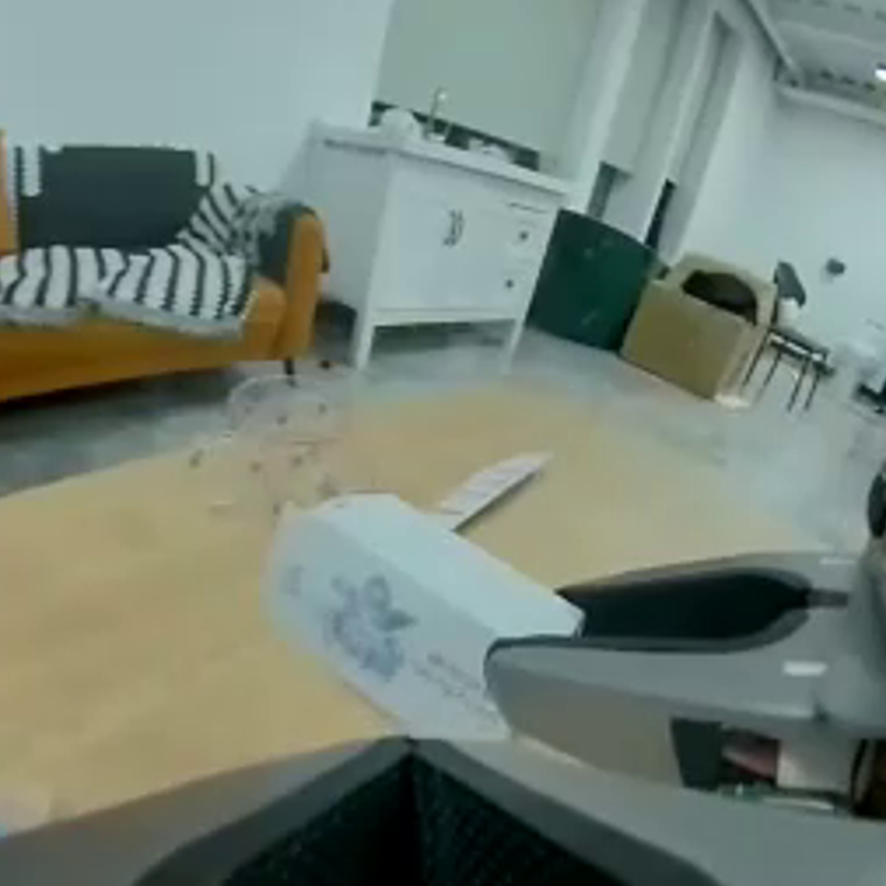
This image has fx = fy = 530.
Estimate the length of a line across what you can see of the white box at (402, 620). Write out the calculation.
True size ≈ 7.1 cm
Endpoints: (359, 692), (454, 537)
Size in the image = √((454 - 359)² + (692 - 537)²) = 182 px
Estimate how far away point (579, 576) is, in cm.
41.8
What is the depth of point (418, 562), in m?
0.18
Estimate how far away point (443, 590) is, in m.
0.17
